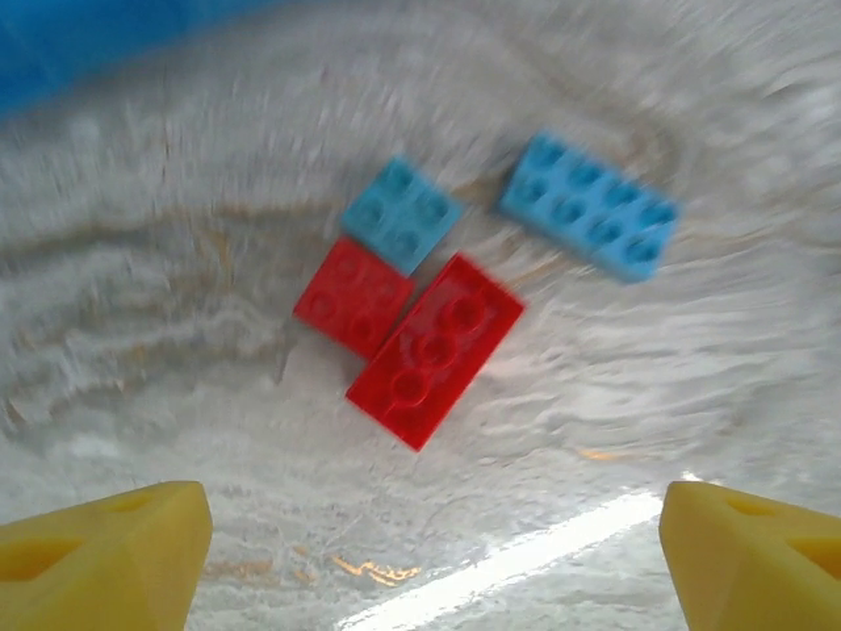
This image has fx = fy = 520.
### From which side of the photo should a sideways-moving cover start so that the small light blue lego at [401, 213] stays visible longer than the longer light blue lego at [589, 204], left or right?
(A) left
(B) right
B

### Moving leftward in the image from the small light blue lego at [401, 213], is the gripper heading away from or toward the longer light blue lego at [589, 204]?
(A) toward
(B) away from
B

